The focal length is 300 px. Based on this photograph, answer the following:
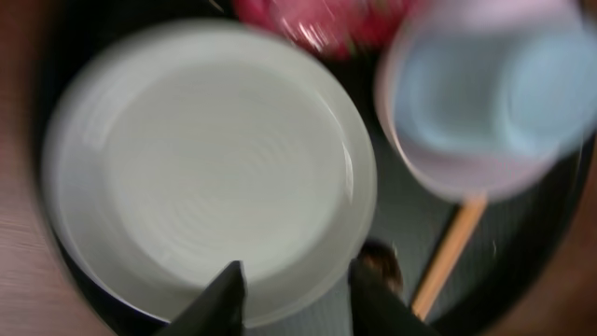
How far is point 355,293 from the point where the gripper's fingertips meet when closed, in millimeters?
21

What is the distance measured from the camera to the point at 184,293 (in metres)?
0.209

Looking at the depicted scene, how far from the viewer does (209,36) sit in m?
0.173

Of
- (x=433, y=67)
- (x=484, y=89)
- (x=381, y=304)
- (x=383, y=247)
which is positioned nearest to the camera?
(x=381, y=304)

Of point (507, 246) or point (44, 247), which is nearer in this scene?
point (44, 247)

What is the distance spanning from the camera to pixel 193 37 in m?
0.173

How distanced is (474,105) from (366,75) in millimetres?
75

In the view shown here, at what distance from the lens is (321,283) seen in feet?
0.723

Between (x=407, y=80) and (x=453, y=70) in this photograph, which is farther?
(x=407, y=80)

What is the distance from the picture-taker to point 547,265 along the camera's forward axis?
0.267 meters

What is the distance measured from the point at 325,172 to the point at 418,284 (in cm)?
12.9

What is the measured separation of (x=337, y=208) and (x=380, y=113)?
70 mm

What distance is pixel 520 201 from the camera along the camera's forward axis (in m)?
0.242

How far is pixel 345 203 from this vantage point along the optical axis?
0.698 feet

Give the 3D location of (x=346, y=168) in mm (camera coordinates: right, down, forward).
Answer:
(32, 0, 207)

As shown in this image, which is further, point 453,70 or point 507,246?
point 507,246

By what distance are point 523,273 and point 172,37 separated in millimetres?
312

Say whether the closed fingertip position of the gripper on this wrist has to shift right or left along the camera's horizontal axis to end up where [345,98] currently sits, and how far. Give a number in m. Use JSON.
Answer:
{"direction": "right", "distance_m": 0.029}

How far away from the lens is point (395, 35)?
0.596ft

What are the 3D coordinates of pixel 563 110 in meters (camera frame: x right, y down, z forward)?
(0.111, -0.024, 0.125)

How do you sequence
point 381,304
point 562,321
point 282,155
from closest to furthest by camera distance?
point 381,304, point 282,155, point 562,321

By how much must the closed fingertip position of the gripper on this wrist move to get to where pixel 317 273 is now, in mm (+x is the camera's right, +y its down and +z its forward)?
(14, 43, 125)

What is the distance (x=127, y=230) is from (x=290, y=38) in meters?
0.155

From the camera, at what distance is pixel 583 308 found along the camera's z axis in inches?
11.26

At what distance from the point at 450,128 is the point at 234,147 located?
0.124 metres

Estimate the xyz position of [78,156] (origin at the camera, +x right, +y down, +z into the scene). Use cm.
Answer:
(-12.7, -0.7, 17.2)

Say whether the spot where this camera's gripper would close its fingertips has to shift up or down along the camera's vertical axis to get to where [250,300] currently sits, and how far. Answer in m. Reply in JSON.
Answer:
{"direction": "down", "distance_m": 0.060}
